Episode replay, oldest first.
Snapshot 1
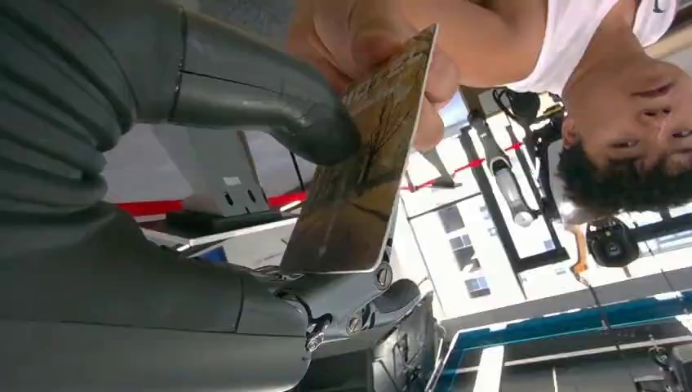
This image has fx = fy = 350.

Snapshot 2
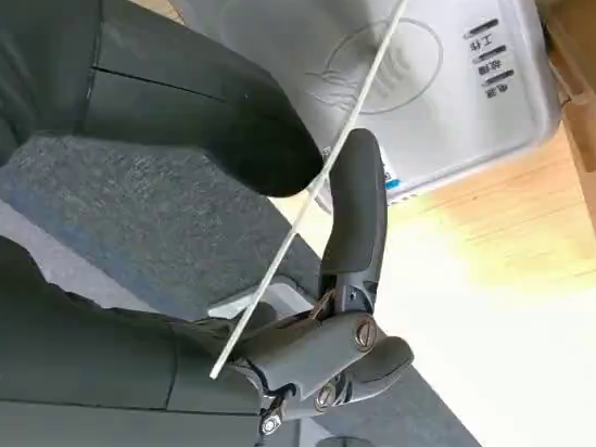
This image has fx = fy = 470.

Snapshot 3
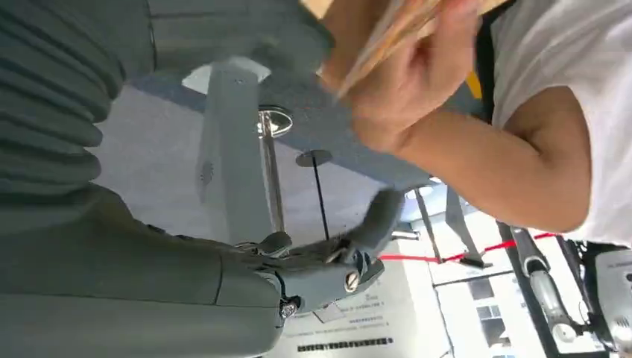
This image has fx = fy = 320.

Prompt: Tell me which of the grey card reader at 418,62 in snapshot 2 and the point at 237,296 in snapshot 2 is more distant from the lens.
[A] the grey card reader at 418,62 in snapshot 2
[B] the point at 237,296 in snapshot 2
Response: B

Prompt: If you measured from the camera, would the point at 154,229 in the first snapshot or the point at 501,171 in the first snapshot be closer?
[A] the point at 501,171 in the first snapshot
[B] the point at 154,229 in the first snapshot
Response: B

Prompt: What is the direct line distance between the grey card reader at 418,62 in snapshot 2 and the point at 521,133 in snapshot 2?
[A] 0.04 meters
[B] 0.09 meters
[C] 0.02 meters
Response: A

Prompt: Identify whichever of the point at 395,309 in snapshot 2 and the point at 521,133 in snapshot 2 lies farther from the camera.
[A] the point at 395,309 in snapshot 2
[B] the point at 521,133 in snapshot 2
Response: A

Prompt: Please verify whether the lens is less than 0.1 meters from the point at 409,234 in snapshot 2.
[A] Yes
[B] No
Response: B

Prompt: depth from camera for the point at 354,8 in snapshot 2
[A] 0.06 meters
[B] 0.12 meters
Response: B

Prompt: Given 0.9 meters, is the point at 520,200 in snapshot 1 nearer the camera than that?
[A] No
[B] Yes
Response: A

